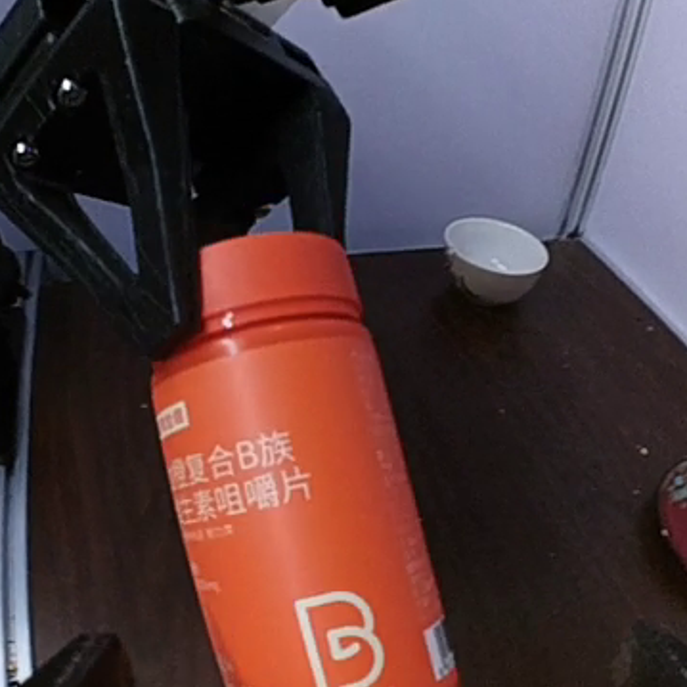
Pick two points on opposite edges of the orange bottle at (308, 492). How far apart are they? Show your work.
True size ≈ 4.8 cm
Edges: (180, 526), (406, 467)
Apparent size = √((406 − 180)² + (526 − 467)²) = 234 px
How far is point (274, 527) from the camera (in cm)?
11.4
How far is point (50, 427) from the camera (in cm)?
49.0
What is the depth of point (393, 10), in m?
0.656
